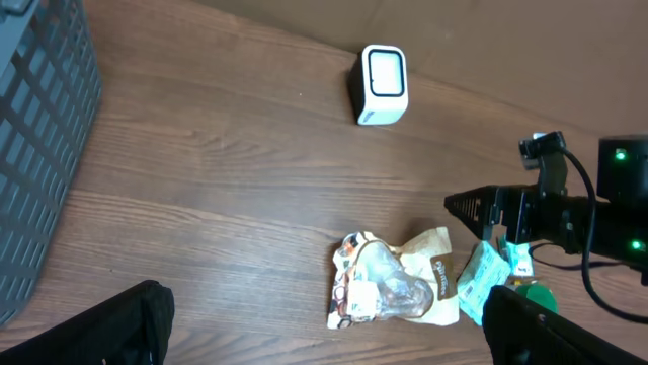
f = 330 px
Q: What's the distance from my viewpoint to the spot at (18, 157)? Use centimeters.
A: Close to 27 cm.
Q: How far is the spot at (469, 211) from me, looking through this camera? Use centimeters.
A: 42 cm, roughly.
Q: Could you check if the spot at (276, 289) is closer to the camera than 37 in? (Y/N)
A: Y
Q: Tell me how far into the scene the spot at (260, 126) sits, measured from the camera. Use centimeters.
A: Close to 56 cm.
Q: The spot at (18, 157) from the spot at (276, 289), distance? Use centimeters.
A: Somewhere around 33 cm.
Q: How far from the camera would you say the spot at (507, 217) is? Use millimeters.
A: Its depth is about 388 mm.
